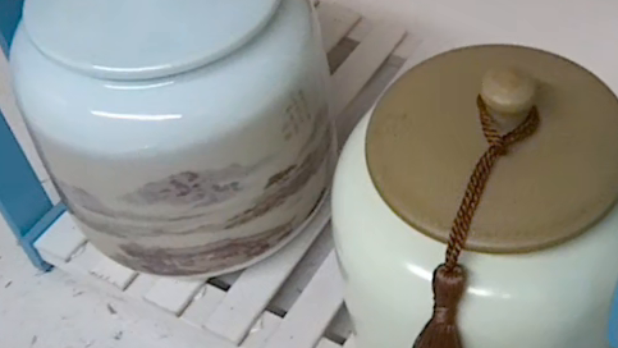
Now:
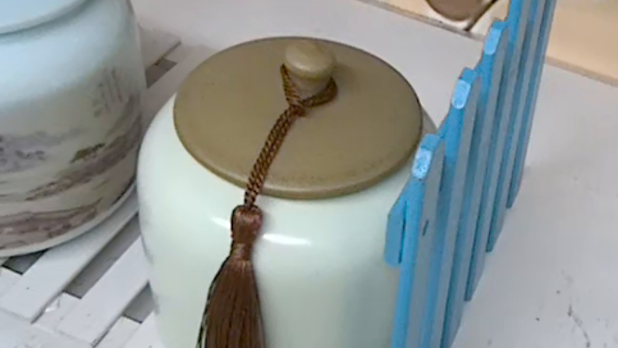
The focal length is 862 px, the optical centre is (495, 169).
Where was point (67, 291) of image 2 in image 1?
[269, 308]
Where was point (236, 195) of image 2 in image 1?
[437, 251]
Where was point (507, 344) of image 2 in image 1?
out of view
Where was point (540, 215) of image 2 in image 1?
out of view
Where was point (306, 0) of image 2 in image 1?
out of view
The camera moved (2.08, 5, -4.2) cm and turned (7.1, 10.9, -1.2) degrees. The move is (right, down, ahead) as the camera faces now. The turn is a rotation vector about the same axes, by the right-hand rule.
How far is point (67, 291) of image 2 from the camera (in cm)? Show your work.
Match in image 1: (269, 308)
Lens distortion: small, but non-square pixels can throw off triangulation
Depth by eye ~ 40.2 cm
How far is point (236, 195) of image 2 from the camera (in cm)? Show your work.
Match in image 1: (437, 251)
Lens distortion: small
With the camera's turn undone = (437, 251) rotated by (-7.1, -10.9, 1.2) degrees = (262, 362)
Shift in y = 362 - 195 = 167 px
Pixels from centre = 362 - 169 = 193 px
Depth = (focal length * move down - pixels from centre * move ahead) / shift = (862 * 5 - 193 * (-4.2)) / 167 = (4310 - (-810.6)) / 167 = 5120.6 / 167 = 30.7 cm
